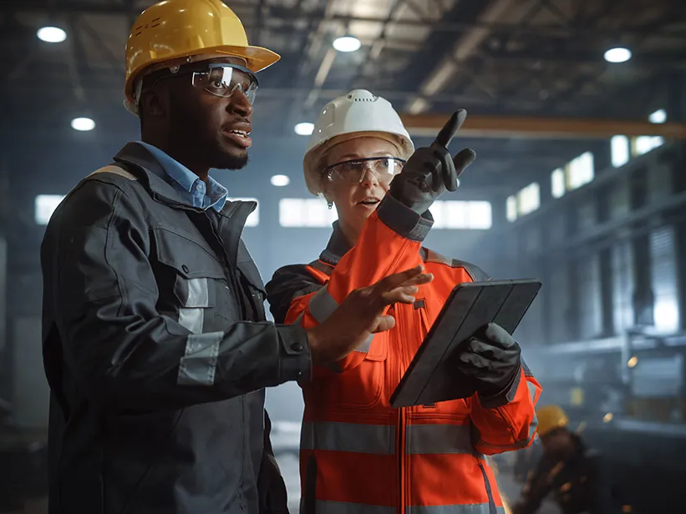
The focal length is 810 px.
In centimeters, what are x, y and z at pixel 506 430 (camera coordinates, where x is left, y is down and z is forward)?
(-43, 46, 211)

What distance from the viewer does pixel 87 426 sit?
162cm

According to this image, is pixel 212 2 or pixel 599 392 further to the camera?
pixel 599 392

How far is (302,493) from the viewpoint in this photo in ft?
7.45

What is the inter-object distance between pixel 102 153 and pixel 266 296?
49.7 feet

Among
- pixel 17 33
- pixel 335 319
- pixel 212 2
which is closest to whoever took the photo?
pixel 335 319

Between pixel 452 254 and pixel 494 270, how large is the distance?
1.60 meters

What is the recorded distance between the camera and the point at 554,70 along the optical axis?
15.8 m

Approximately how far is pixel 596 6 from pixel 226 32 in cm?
1251

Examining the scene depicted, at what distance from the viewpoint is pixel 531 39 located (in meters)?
14.1

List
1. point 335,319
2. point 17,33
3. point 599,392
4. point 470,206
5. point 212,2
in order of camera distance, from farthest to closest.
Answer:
point 470,206 → point 599,392 → point 17,33 → point 212,2 → point 335,319

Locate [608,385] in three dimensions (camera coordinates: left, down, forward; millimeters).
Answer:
(-5250, 2535, 15862)

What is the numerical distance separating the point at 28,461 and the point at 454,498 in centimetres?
959

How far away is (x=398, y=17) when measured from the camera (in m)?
13.4

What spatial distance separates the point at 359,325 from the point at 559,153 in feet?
64.7

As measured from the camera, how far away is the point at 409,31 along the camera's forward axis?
1436cm

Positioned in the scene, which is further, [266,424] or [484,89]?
[484,89]

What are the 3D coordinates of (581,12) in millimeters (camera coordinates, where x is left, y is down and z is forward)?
(-3931, -4021, 13217)

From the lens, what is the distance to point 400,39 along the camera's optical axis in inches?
576

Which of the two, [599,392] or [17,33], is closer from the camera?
[17,33]

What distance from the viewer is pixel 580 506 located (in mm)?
6504

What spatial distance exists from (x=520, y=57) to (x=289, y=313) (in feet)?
42.4

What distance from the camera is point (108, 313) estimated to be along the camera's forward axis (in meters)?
1.46
